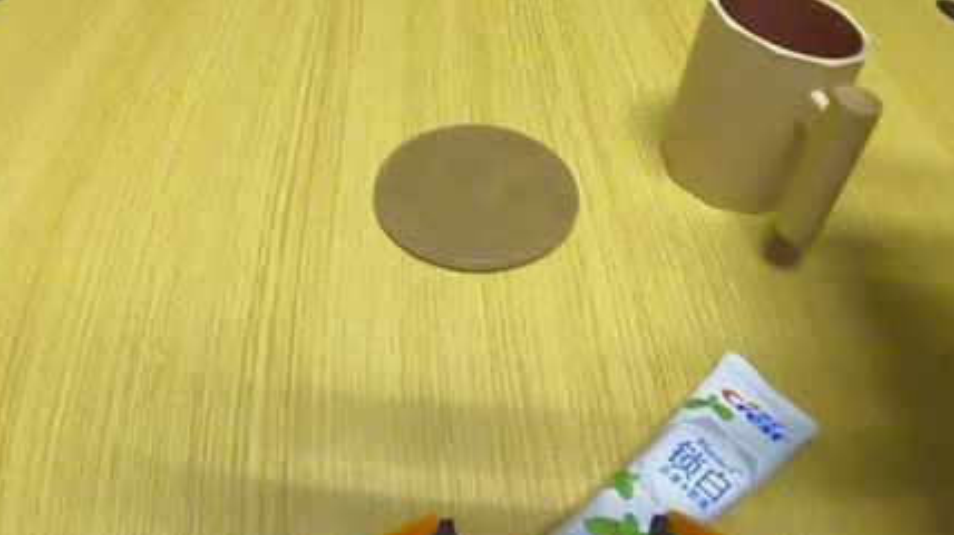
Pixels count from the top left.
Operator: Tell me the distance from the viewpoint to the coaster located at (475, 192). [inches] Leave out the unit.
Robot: 13.8
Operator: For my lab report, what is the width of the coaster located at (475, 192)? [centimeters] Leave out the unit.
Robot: 10.0
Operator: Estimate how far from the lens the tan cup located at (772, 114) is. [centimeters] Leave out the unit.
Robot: 32.2
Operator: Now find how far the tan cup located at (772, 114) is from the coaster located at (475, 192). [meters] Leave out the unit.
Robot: 0.151
